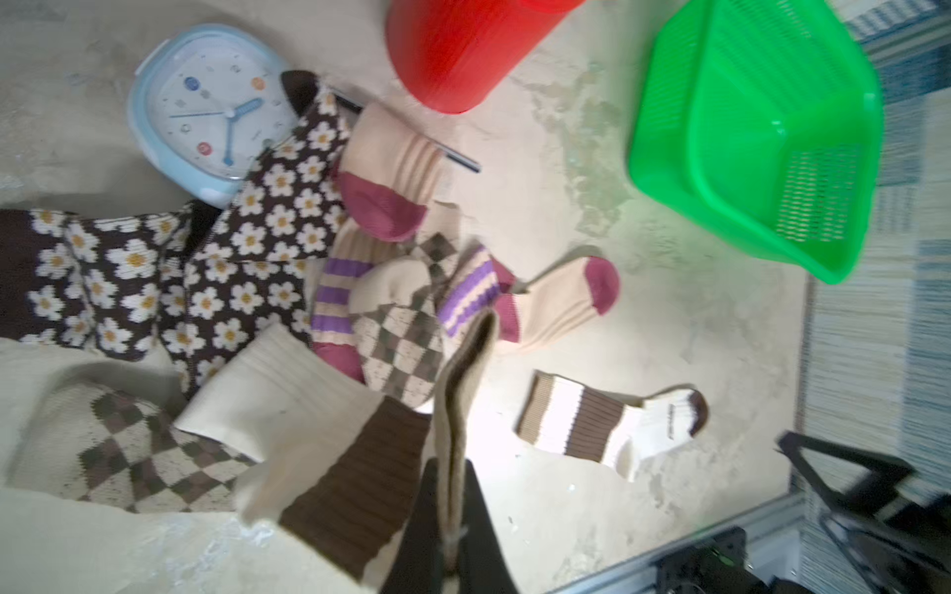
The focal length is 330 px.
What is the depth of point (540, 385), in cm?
34.8
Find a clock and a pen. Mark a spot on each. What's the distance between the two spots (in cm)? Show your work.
Clock: at (206, 108), depth ≈ 20.0 cm
Pen: at (458, 156), depth ≈ 29.9 cm
Difference in the image plane ≈ 15.1 cm
Depth difference = 29.9 − 20.0 = 9.9 cm
Distance = √(difference in the image plane² + depth difference²) = √(15.1² + 9.9²) = 18.1 cm
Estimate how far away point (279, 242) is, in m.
0.223
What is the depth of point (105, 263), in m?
0.167
